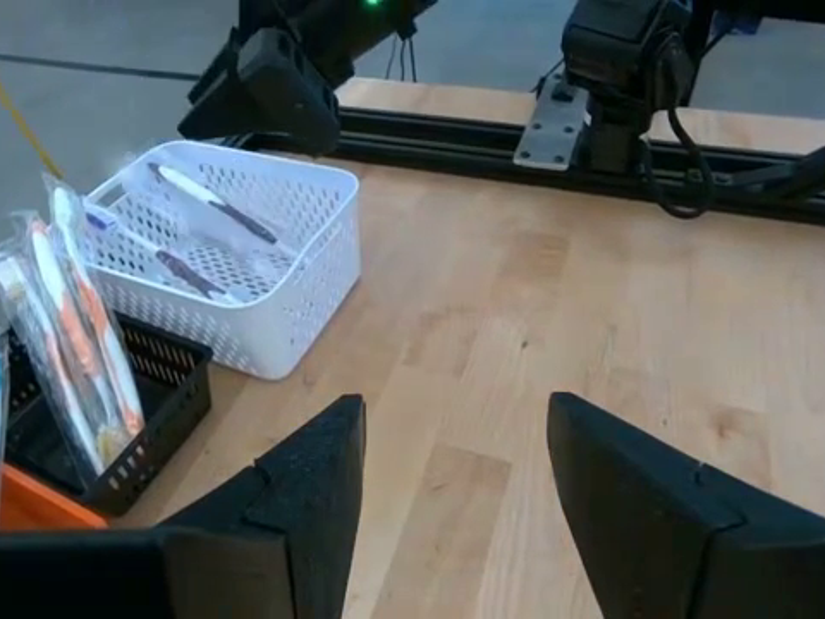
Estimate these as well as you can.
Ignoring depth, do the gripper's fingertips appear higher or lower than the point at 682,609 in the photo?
Higher.
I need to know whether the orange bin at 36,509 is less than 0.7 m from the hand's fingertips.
Yes.
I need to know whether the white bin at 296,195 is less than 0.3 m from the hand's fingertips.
No.
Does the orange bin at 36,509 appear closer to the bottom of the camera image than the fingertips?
Yes.
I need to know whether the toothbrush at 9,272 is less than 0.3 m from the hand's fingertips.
No.
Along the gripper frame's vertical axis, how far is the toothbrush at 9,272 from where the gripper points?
0.043 m down.
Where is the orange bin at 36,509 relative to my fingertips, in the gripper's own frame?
0.205 m left, 0.143 m down, 0.144 m forward.
